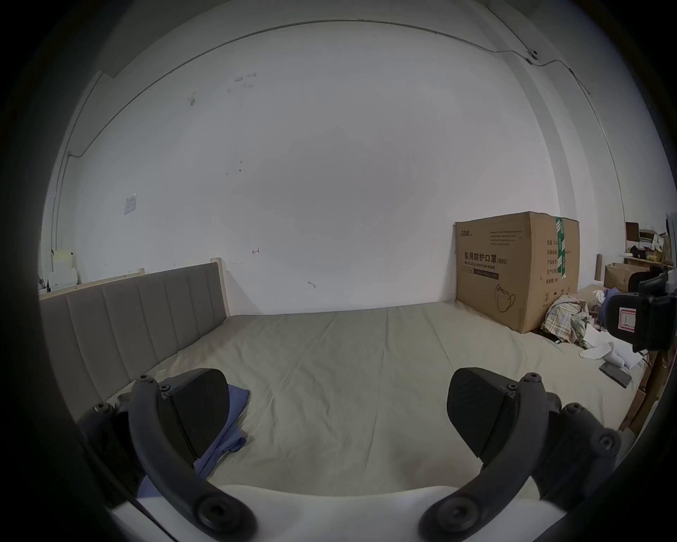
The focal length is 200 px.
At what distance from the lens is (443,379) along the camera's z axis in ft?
1.47

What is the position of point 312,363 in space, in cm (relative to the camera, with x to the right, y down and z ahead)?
(-8.8, 30.3, 60.9)

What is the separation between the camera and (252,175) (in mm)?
1080

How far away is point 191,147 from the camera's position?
104.4 centimetres

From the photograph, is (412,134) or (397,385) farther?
(412,134)

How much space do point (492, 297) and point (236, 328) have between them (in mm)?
1314

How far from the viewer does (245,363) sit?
0.60 m

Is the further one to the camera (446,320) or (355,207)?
(355,207)

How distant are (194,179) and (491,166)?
2091mm

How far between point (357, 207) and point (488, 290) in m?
0.84

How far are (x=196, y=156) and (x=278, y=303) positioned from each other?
4.071 ft

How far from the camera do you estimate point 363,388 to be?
47.0 cm

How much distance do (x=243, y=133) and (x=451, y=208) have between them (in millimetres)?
1445

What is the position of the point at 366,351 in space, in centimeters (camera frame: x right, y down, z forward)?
(9.6, 28.3, 66.6)

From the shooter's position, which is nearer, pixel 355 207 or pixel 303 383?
pixel 303 383

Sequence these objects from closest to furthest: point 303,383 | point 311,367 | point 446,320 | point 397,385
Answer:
1. point 397,385
2. point 303,383
3. point 311,367
4. point 446,320

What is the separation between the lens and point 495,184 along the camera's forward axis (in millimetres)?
1025

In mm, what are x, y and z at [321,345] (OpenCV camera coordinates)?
(-67, 286, 739)

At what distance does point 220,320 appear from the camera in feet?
3.43

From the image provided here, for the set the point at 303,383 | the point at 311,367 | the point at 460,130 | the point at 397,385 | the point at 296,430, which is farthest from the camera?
the point at 460,130

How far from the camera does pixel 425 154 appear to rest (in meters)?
1.03

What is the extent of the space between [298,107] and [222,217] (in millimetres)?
880

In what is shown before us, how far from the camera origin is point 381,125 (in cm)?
101.5
